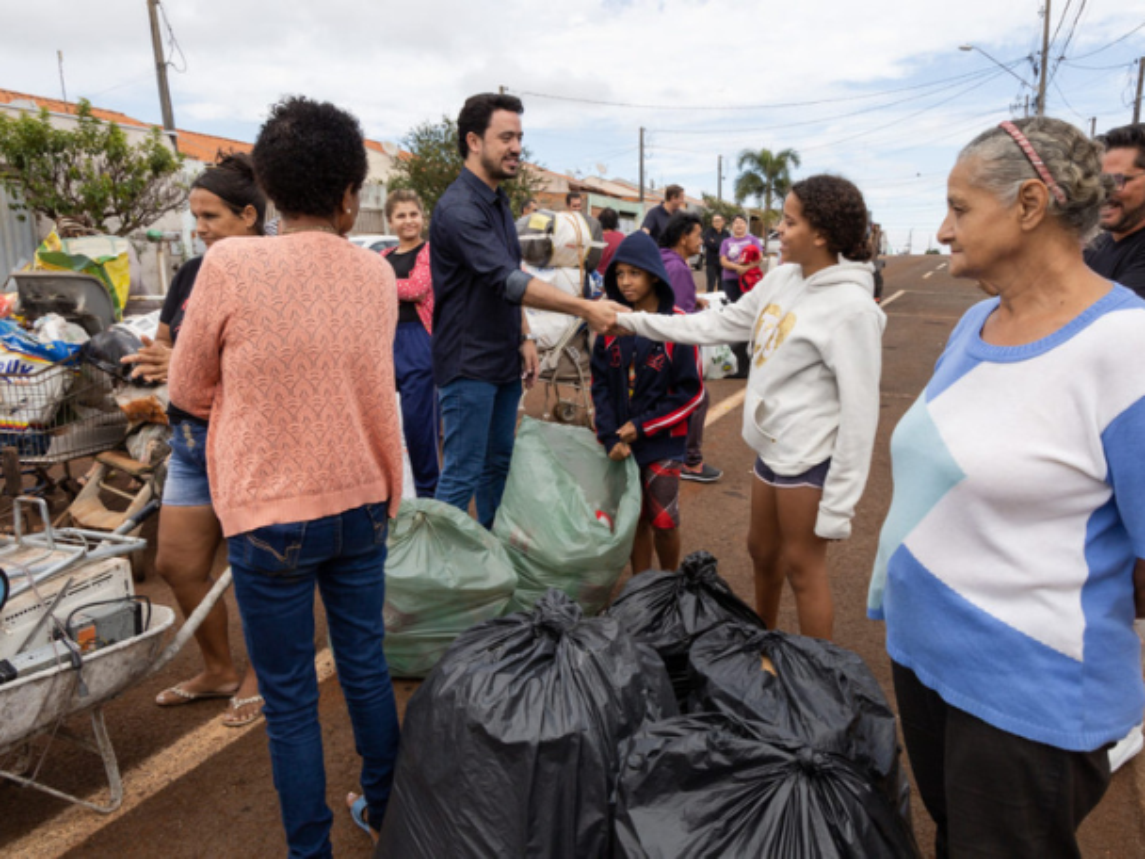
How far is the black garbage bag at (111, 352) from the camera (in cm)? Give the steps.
Edge pixels: (82, 346), (130, 371)
Actual size ≈ 25.3 cm
Size in pixels = √((130 - 82)² + (371 - 346)²) = 54 px
Focal length ≈ 790 px
Depth = focal length · actual size / size in pixels = 790 · 25.3 / 54 = 370.1 cm
